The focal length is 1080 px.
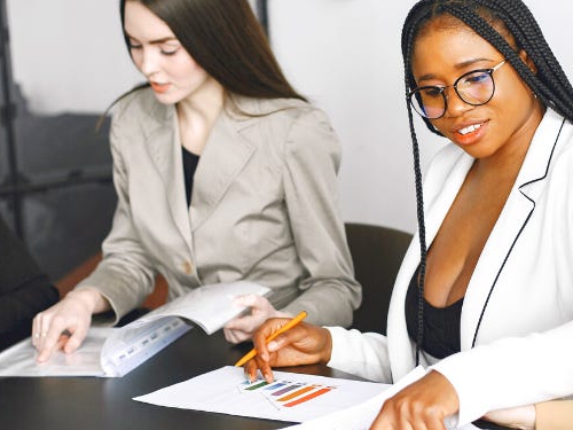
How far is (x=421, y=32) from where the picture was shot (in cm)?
173

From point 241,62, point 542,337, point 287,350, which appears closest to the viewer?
point 542,337

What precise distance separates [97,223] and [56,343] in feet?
6.55

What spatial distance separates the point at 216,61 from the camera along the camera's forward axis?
236 centimetres

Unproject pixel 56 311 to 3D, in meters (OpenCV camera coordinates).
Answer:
(-0.43, 0.18, 2.04)

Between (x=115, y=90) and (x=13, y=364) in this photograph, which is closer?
(x=13, y=364)

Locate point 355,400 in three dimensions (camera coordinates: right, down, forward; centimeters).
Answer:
(10, 27, 155)

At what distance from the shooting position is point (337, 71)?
3.49m

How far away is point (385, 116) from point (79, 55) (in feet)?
3.95

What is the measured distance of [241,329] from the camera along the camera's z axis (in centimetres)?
195

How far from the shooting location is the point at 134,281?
7.92 ft

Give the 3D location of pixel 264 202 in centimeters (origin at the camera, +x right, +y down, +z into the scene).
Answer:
(-5, -3, 243)

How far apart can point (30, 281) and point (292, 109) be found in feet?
2.33

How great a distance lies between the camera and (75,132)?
3.91m

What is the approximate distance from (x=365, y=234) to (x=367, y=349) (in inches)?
27.7

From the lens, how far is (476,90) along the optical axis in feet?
5.54

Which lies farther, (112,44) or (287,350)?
(112,44)

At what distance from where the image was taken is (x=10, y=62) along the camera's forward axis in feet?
12.2

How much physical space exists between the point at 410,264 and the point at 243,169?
0.64 m

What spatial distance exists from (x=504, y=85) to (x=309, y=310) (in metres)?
0.66

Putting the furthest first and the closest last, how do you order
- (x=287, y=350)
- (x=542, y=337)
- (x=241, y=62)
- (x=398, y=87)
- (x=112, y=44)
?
(x=112, y=44) > (x=398, y=87) > (x=241, y=62) > (x=287, y=350) > (x=542, y=337)

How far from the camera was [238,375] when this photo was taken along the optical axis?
1763 millimetres

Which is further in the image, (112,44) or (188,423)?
(112,44)
